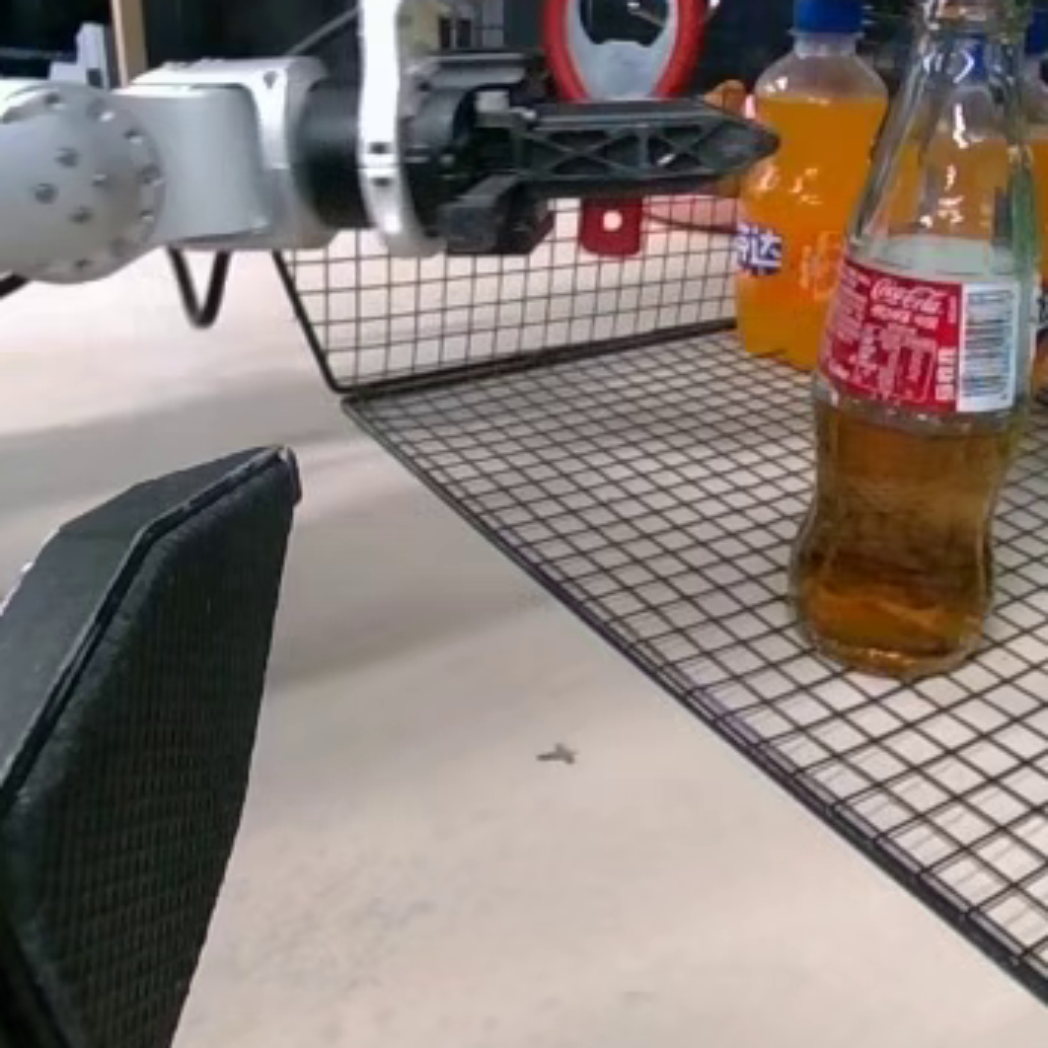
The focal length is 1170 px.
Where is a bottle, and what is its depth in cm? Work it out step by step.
Pixel: (922, 383)
Endpoints: (837, 299), (1032, 337)
Span in pixels = sqrt((1032 - 837)**2 + (337 - 299)**2) = 199 px
True span ~ 4.7 cm
Distance from the camera = focal length * true span / span in pixels = 1170 * 4.7 / 199 = 27.6 cm
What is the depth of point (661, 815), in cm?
25.6
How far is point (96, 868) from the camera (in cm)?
6.4
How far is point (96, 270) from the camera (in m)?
0.346
